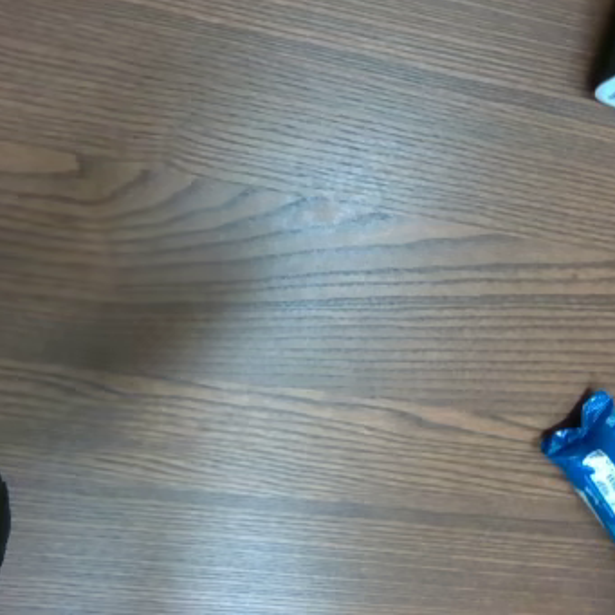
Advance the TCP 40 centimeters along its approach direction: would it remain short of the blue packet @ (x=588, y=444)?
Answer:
no
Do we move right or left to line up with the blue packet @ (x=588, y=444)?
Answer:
right
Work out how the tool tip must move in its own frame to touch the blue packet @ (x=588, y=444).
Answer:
19.1 centimeters right, 19.7 centimeters down and 24.3 centimeters forward
